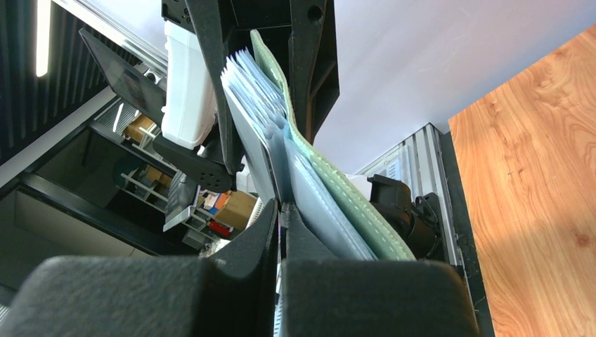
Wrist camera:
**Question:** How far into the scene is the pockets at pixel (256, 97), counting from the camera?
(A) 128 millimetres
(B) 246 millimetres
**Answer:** A

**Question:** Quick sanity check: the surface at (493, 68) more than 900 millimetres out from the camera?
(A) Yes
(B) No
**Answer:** B

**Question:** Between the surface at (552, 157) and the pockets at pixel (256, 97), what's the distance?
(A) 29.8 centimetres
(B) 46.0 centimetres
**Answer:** B

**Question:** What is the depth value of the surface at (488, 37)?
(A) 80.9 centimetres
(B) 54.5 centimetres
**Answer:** B

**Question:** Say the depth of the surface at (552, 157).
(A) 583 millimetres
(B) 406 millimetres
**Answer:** B

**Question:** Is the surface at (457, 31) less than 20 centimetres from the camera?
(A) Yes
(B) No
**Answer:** B

